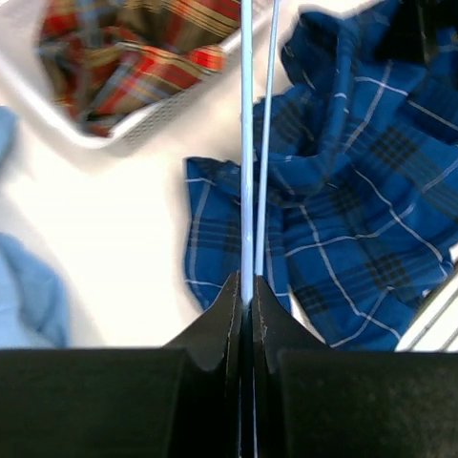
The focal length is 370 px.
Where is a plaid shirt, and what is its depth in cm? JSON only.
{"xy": [115, 56], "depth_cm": 42.7}
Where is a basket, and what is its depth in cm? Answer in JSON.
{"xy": [6, 26], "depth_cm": 47.8}
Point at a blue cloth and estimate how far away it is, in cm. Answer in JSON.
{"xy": [6, 296], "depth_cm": 34.2}
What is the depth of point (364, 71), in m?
0.403
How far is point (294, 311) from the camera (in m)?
0.454
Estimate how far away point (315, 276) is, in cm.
42.8
